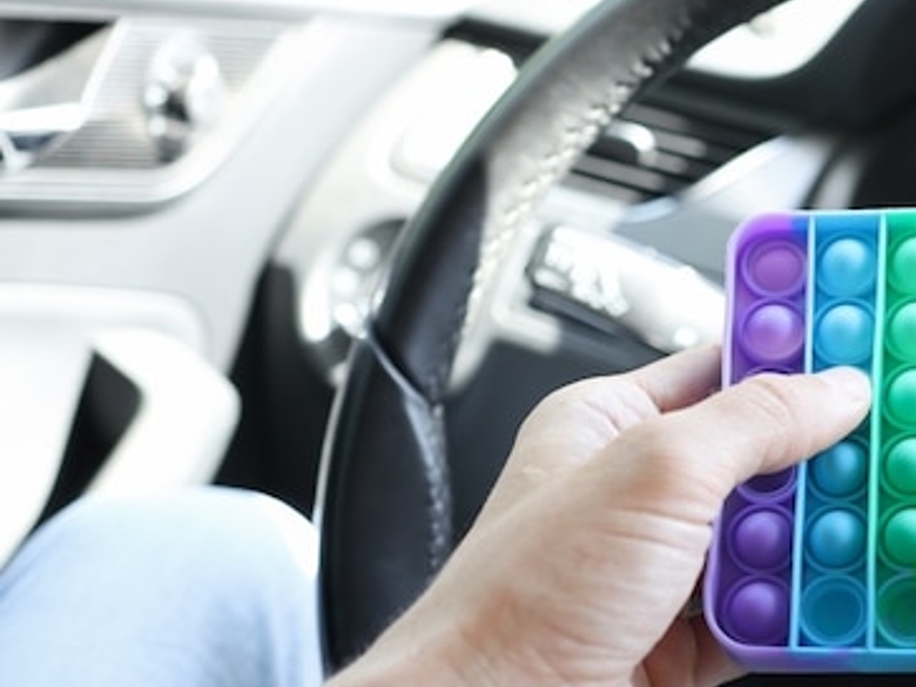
depth of the dashboard air vent at pixel [659, 152]
A) 1176 mm
B) 2376 mm
A
